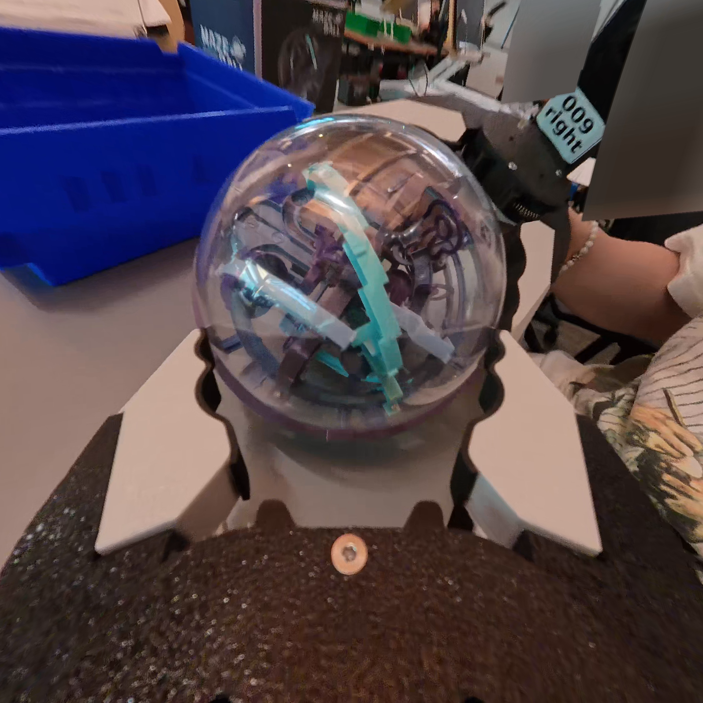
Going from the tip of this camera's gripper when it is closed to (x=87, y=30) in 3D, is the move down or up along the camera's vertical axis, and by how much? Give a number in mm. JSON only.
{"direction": "up", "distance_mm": 308}

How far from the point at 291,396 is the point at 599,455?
0.326 ft

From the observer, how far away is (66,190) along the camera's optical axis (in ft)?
0.62

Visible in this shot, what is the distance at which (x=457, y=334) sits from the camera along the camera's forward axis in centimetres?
12.2

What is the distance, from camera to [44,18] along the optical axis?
27.2cm

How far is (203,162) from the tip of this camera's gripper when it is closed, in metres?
0.21

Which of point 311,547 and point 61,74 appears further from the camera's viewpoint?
point 61,74

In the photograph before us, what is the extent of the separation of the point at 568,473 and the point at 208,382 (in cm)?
10.3

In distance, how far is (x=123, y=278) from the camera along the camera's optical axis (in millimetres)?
241

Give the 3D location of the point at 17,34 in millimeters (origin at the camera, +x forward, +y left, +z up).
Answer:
(258, 293, 277)

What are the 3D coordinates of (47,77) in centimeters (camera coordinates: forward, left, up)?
(28.4, 29.3, 26.4)

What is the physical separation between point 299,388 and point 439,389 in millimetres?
59

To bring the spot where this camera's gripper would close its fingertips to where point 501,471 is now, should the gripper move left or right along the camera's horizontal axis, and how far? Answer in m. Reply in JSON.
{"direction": "right", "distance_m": 0.034}

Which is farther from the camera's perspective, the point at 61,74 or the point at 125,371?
the point at 61,74

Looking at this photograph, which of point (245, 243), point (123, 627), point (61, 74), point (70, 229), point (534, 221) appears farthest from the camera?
point (61, 74)

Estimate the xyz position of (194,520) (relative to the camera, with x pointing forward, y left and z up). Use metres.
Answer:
(0.060, 0.032, -0.034)

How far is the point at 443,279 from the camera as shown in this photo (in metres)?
0.12

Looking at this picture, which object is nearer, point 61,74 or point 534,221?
point 534,221

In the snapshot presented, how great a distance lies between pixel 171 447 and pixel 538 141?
0.27 m

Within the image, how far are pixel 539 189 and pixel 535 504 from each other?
19.6cm

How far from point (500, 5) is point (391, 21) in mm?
2400

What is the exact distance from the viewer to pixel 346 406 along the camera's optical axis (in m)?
0.12

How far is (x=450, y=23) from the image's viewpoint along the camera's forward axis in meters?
0.89

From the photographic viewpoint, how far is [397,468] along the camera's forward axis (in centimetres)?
19.2

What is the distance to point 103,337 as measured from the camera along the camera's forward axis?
0.20 metres

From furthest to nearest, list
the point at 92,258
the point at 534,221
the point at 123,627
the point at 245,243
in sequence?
the point at 92,258, the point at 534,221, the point at 245,243, the point at 123,627

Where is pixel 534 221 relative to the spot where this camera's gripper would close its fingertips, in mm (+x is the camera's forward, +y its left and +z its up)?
(28, -112, 65)
